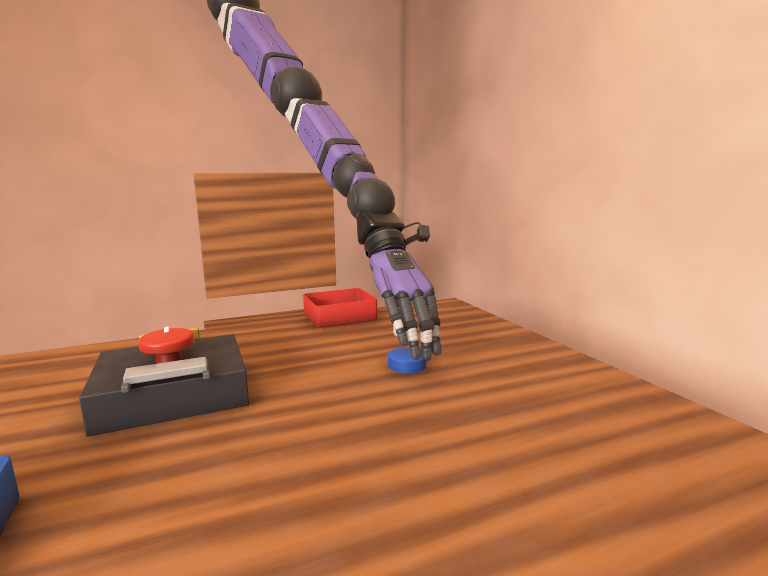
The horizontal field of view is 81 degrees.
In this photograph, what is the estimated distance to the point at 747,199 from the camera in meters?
1.12

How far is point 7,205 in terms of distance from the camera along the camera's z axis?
6.833 feet

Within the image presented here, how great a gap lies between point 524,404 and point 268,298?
7.391 feet

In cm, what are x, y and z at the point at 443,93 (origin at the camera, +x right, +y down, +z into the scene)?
(30.7, -100.4, 233.1)

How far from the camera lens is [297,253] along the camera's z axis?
1.41 metres

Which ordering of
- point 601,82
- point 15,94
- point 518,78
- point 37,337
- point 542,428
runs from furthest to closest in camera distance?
point 37,337 > point 15,94 > point 518,78 > point 601,82 > point 542,428

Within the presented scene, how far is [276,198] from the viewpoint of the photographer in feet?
4.43

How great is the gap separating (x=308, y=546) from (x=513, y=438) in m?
0.25

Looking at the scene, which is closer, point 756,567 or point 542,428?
point 756,567

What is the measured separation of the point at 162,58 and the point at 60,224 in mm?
944

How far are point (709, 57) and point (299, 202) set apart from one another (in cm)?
116.8

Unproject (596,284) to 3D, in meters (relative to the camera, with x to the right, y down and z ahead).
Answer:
(0.737, -0.012, 1.566)

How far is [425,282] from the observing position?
64.1 cm

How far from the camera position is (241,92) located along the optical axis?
93.23 inches

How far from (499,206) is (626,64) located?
74.0 cm

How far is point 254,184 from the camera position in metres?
1.32

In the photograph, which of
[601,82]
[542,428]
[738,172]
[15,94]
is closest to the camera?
[542,428]

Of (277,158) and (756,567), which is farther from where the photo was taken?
(277,158)

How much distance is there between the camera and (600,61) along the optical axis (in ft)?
4.80

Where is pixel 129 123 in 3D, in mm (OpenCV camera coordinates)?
(-1241, -802, 2202)

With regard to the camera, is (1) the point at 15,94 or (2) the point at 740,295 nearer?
(2) the point at 740,295

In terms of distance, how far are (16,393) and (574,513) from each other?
2.327ft

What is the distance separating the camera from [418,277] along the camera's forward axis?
0.65 m
